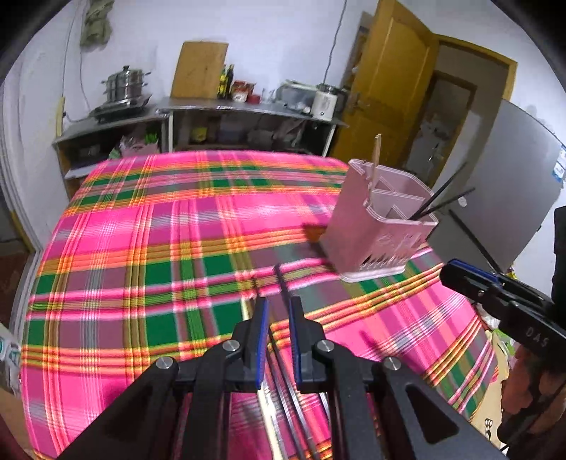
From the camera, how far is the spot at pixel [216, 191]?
I'd say 38.7cm.
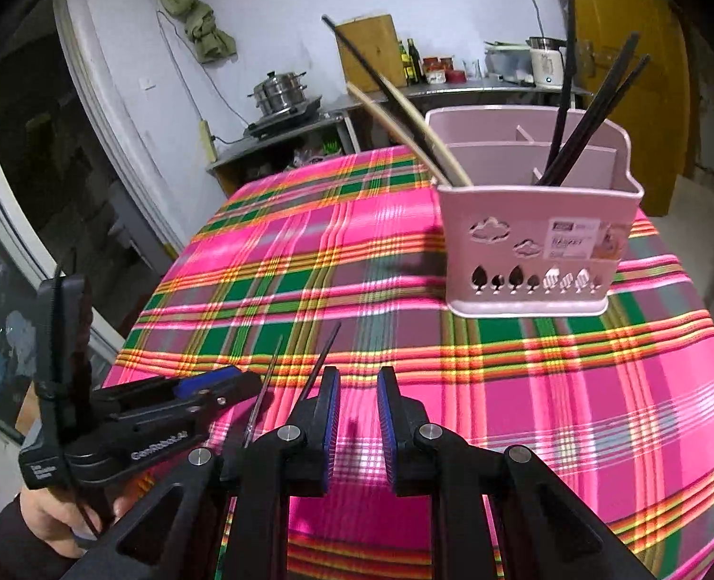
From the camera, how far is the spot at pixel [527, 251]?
I'd say 16.9cm.
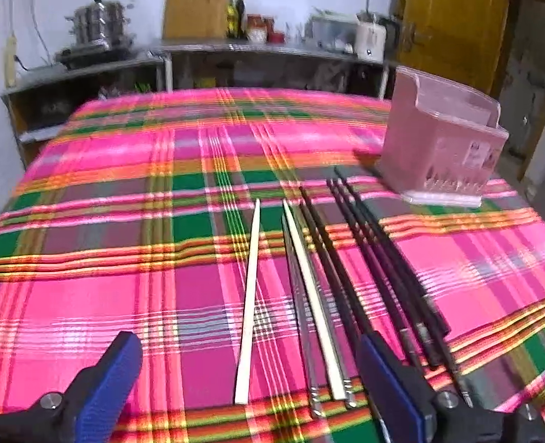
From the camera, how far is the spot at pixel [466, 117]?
I'd say 34.1cm.
